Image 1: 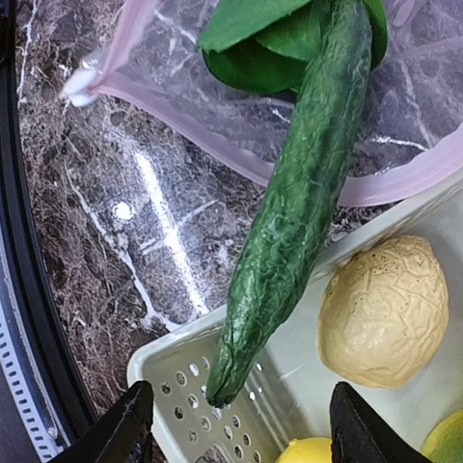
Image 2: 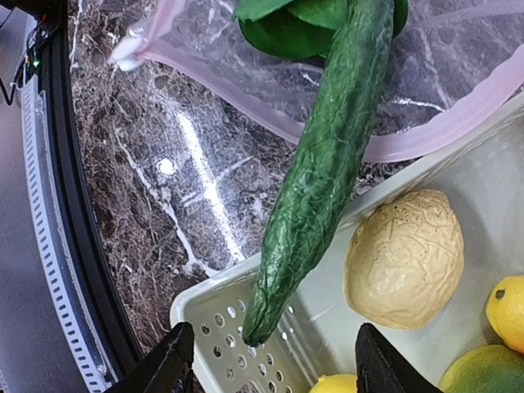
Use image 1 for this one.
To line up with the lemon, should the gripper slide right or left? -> right
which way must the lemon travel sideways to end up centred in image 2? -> left
